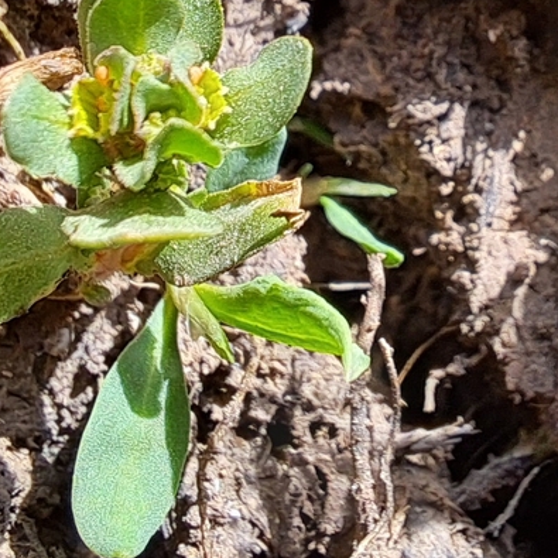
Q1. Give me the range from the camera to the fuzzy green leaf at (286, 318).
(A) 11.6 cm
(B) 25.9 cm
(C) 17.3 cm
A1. (A) 11.6 cm

